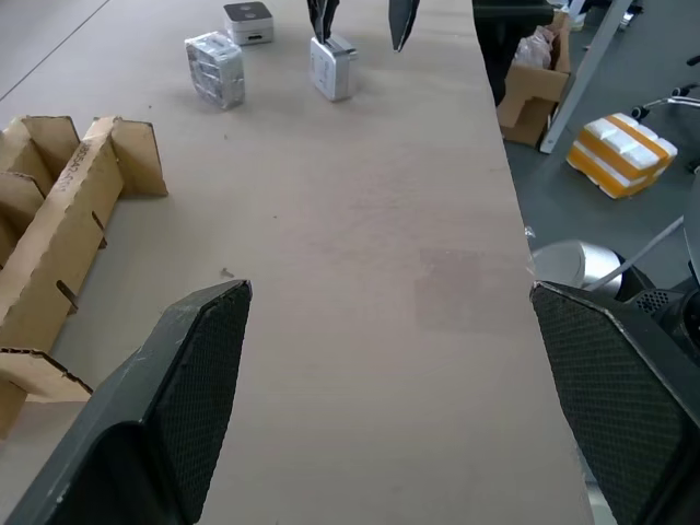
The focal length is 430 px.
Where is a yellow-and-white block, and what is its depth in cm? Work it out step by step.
Location: (622, 156)
Edges: (595, 184), (643, 125)
Span in pixels = sqrt((643 - 595)**2 + (184 - 125)**2) = 76 px
Physical span ~ 25.2 cm
Depth = focal length * physical span / span in pixels = 430 * 25.2 / 76 = 142.6 cm
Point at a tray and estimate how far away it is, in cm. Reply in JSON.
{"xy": [66, 219], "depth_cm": 20.2}
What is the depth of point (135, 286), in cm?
22.5
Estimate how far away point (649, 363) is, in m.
0.06
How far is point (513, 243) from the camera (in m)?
0.26
